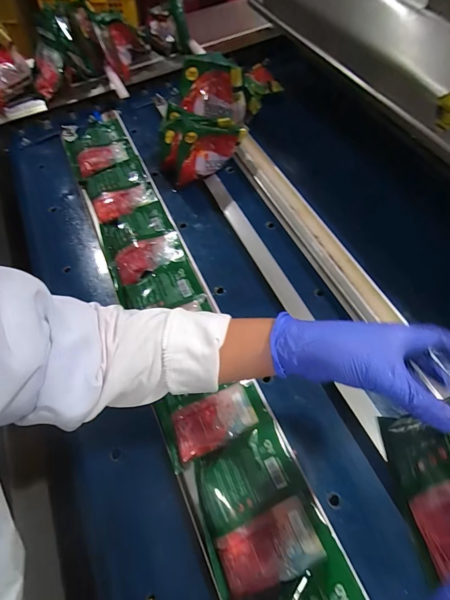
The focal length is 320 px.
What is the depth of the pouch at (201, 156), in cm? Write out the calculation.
Edges: (160, 132), (244, 132)
True size ≈ 15.9 cm
Apparent size = 244 − 160 = 84 px
Distance from the camera = focal length × true size / apparent size = 320 × 15.9 / 84 = 60.6 cm
